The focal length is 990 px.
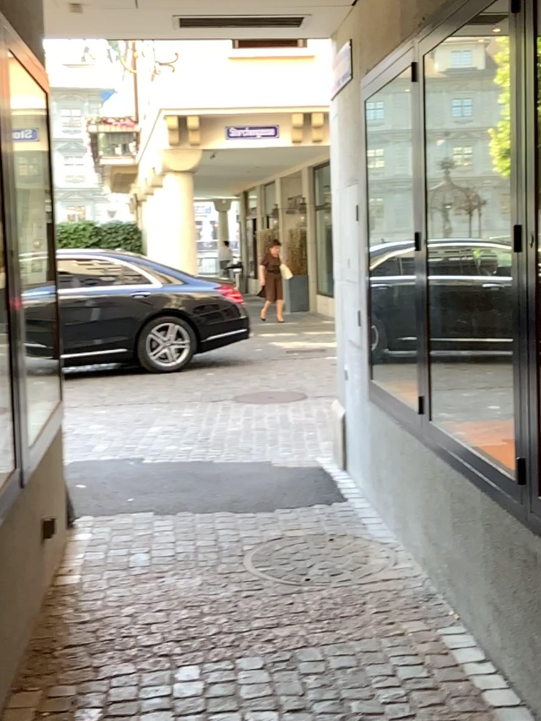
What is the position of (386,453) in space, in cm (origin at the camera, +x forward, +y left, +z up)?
(447, -52, -42)

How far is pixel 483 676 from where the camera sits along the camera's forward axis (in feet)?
10.3

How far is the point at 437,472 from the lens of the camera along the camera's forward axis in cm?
379

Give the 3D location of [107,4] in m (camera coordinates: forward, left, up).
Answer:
(4.90, 0.82, 1.79)

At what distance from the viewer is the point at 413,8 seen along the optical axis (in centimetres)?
373

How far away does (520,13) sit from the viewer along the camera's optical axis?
283cm

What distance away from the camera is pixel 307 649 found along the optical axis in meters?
3.41

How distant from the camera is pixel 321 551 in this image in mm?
4440

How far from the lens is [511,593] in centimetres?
304

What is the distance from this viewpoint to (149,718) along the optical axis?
2967 millimetres

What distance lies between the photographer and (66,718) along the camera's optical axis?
118 inches

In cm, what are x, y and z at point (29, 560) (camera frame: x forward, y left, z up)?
(352, 84, -70)
